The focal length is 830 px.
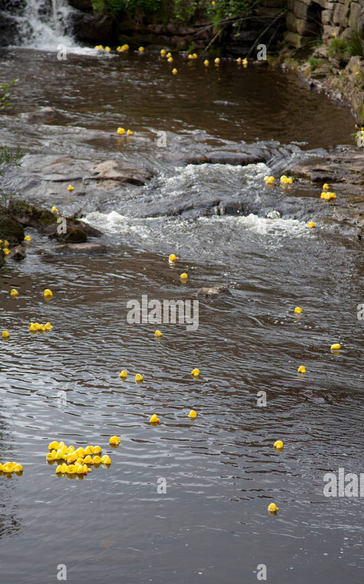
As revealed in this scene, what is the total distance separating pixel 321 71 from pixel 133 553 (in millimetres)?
14837

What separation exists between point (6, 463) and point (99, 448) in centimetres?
71

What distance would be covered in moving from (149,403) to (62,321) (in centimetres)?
190

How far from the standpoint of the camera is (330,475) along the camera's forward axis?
6180 mm

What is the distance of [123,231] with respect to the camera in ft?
37.0

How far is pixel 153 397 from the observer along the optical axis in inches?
286

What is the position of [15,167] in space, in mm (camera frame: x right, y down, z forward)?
(-2613, -1958, 13084)

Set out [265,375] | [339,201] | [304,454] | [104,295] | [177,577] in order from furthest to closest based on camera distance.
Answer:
[339,201] > [104,295] > [265,375] > [304,454] > [177,577]

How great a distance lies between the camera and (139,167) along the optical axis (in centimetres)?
1318

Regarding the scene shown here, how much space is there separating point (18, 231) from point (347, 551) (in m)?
6.73

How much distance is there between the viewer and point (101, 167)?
1305cm

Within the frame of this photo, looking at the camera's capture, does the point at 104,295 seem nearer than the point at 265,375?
No

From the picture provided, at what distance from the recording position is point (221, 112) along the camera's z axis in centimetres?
1610

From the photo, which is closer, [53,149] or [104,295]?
[104,295]

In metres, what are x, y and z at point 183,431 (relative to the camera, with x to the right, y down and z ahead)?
(0.01, 1.14, 6.75)

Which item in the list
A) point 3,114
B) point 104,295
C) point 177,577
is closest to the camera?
point 177,577

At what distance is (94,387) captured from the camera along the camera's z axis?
736 cm

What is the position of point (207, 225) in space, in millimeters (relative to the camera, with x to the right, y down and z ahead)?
(345, -925, 11577)

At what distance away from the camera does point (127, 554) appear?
5279 mm

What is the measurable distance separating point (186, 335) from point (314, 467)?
254 cm

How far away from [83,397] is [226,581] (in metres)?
2.58

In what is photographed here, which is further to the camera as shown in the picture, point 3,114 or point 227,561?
point 3,114

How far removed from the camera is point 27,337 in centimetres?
828
